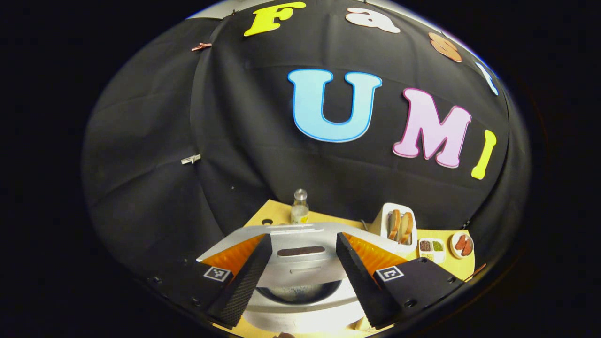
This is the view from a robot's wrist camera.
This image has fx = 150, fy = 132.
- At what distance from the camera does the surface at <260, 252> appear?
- It's about 11.1 centimeters away.
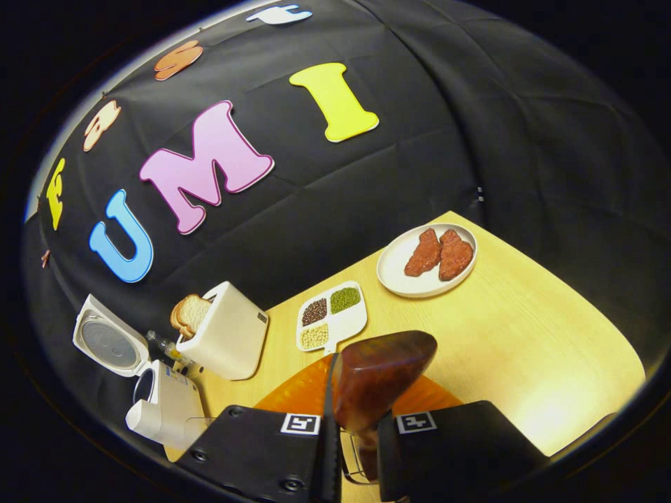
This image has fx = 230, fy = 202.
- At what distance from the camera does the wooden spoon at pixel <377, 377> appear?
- It's about 5.8 centimeters away.
